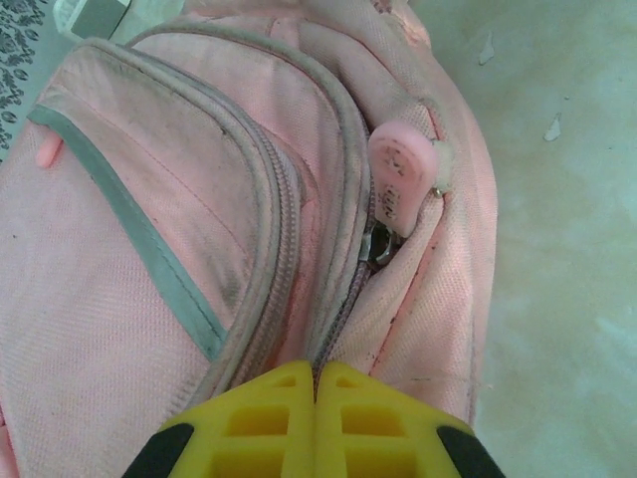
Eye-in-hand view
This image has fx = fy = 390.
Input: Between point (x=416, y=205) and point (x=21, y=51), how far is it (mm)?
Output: Around 587 mm, point to point.
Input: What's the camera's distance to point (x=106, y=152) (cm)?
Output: I'd estimate 15.2 cm.
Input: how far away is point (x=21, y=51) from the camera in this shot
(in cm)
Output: I'd say 47.6 cm.
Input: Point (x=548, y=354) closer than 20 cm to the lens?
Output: yes
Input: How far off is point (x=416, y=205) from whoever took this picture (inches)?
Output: Depth: 3.6 in.
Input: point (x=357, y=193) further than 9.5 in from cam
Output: no
